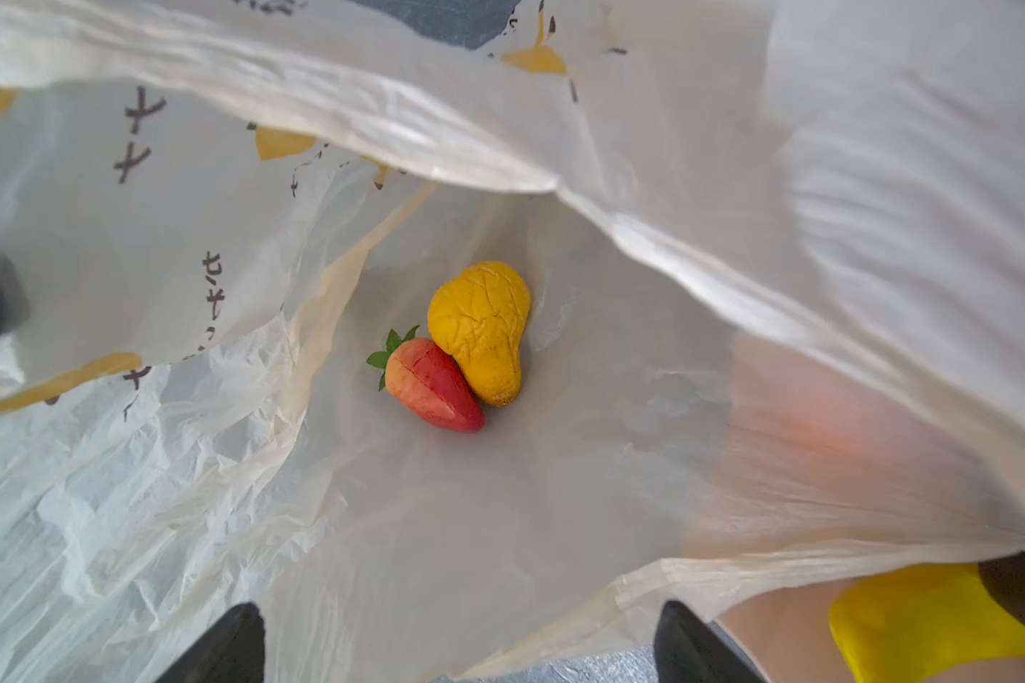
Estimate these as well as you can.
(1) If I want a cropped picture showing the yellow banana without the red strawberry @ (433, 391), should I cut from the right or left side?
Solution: left
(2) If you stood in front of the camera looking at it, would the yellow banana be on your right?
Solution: no
